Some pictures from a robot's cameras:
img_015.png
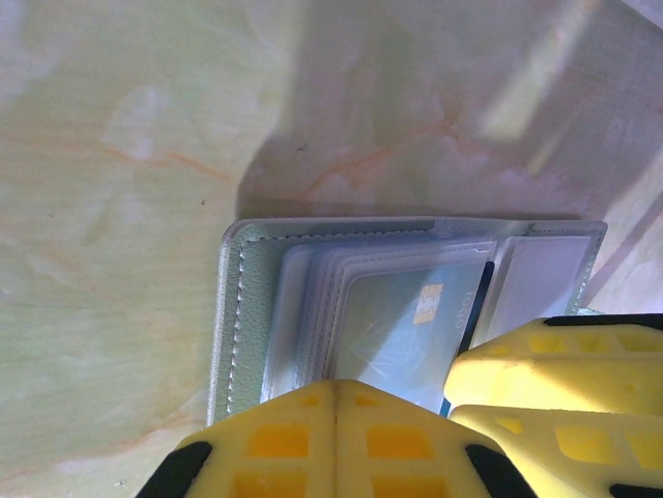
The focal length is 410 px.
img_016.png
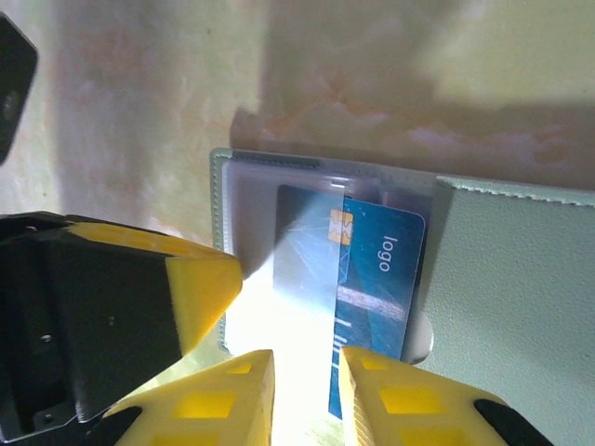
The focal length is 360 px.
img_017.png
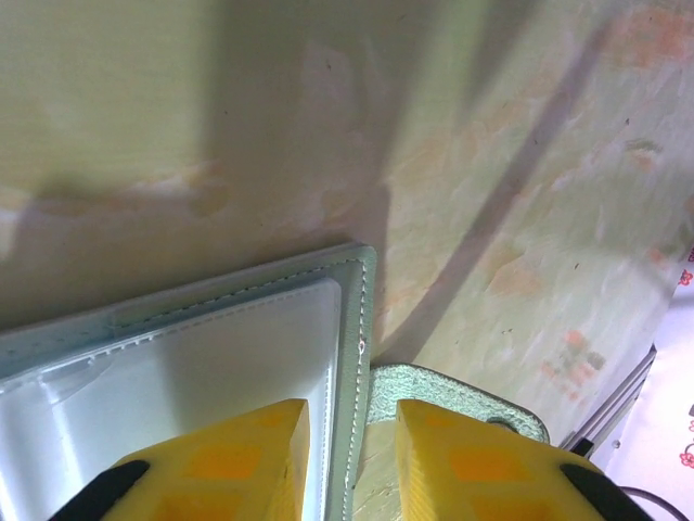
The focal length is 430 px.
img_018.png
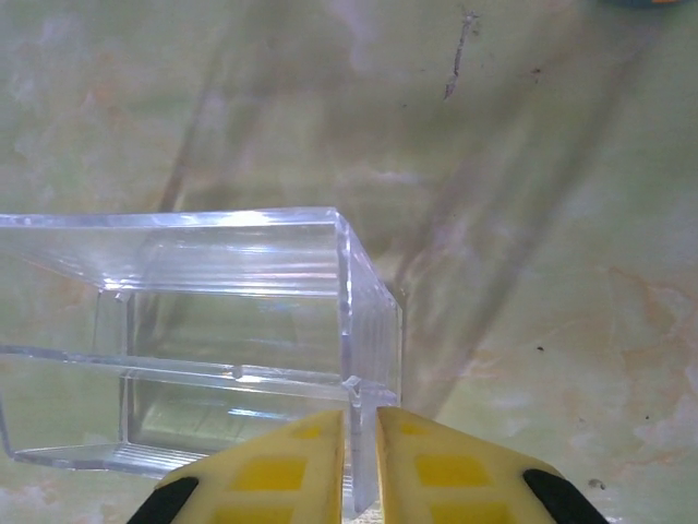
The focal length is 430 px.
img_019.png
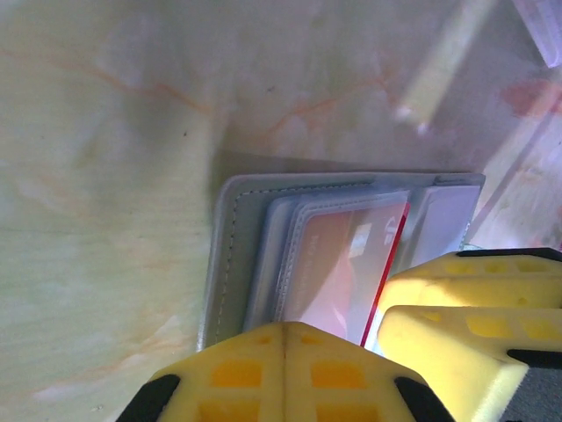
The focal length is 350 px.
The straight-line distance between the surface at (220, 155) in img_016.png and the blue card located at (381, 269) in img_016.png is 3.6 in.
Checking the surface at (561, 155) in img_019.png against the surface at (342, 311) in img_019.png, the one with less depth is the surface at (342, 311) in img_019.png.
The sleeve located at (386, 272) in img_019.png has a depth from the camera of 5.2 in.
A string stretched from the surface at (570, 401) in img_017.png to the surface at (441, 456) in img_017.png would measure 12.3 in.
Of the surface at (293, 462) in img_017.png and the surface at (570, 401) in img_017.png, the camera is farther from the surface at (570, 401) in img_017.png.
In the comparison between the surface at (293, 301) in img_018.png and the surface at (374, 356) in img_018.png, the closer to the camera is the surface at (374, 356) in img_018.png.
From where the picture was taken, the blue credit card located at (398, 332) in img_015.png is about 3.9 in away.
